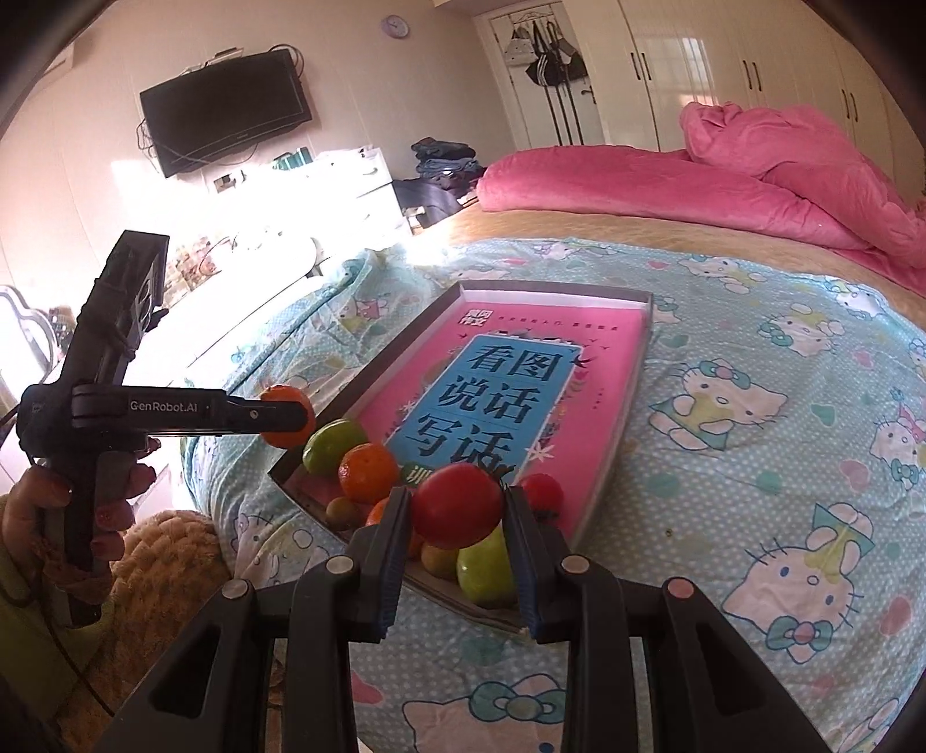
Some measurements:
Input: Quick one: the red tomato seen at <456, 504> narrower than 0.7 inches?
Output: No.
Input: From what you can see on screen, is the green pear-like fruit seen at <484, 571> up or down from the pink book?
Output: Down.
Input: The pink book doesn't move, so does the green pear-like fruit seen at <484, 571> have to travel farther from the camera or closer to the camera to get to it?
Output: Farther.
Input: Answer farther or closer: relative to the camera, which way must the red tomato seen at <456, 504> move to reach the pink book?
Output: Farther.
